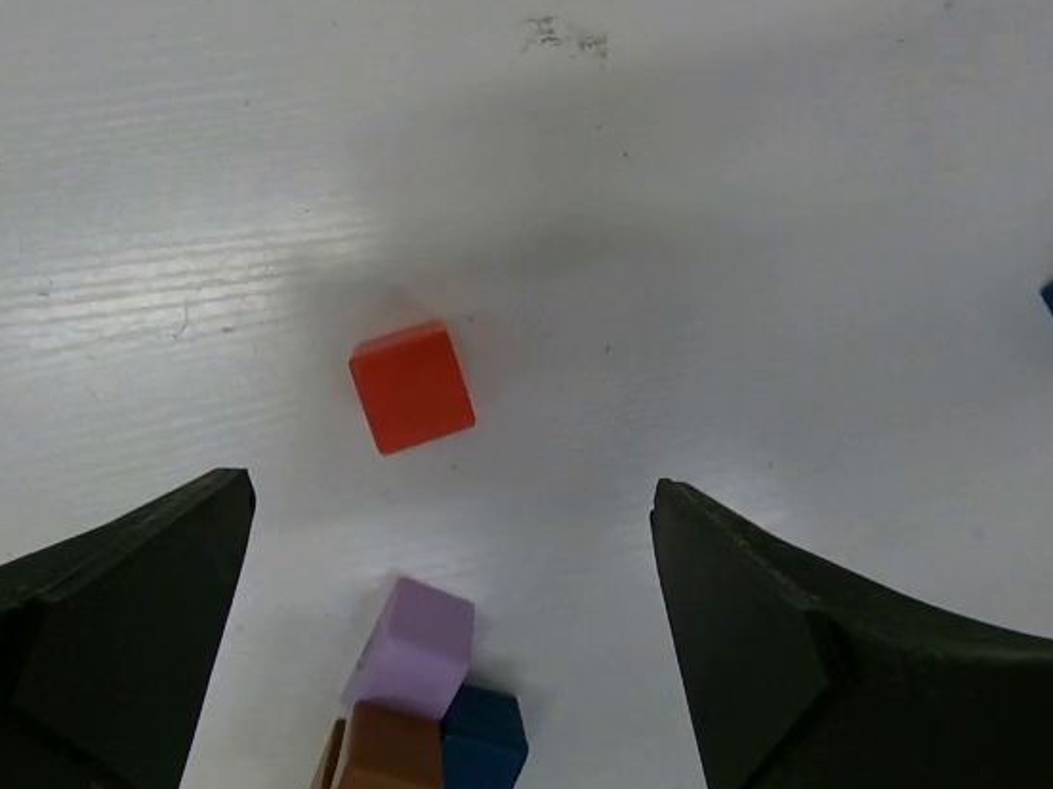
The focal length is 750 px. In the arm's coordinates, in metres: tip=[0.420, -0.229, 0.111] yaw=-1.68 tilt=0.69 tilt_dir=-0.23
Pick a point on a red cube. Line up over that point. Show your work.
Red cube: pixel (411, 385)
Going straight down, the gripper lands at: (432, 418)
Gap right in the picture ≈ -0.006 m
Gap up in the picture ≈ 0.009 m
Picture right, in the arm's axes = (cos(yaw), sin(yaw)) = (cos(-1.68), sin(-1.68)) = (-0.109, -0.994)
Picture up, in the arm's axes = (-sin(yaw), cos(yaw)) = (0.994, -0.109)
Move = gap right * picture right + gap up * picture up = -0.006 * (-0.109, -0.994) + 0.009 * (0.994, -0.109) = (0.010, 0.005) m
New position = tip + move = (0.420, -0.229) + (0.010, 0.005) = (0.430, -0.224) m
Distance to move = sqrt(0.010^2 + 0.005^2) = 0.011 m
Already lined up (within 0.02 m)? 0.011 < 0.02, so yes
